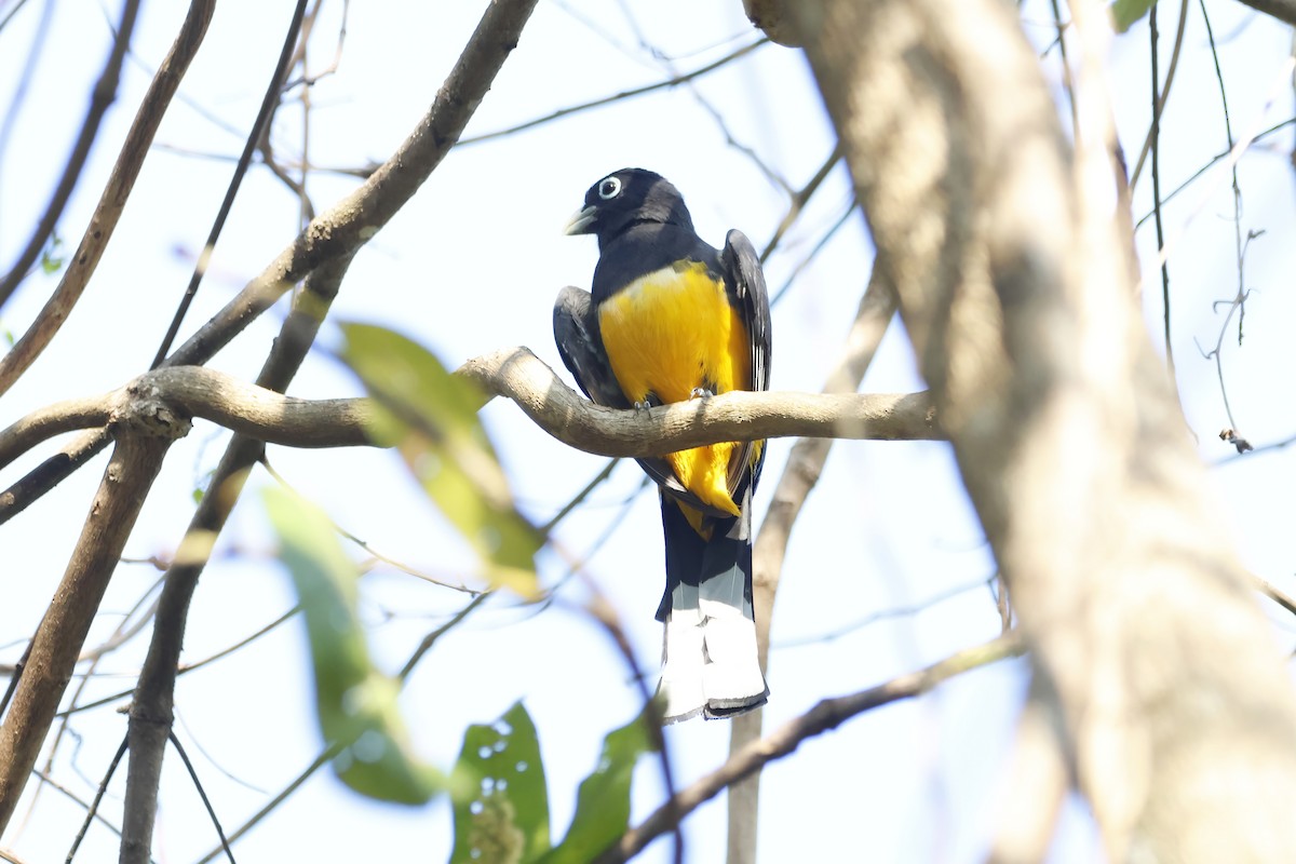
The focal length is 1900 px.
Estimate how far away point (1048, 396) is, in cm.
38.0
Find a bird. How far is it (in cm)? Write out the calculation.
Pixel: (674, 359)
Opposite edges: (639, 169), (725, 716)
Apparent size = √((725 - 639)² + (716 - 169)²) = 554 px
Actual size ≈ 26.0 cm
Distance = focal length · actual size / apparent size = 1900 · 26.0 / 554 = 89.2 cm
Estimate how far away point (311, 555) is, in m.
0.390
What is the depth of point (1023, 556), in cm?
37.9
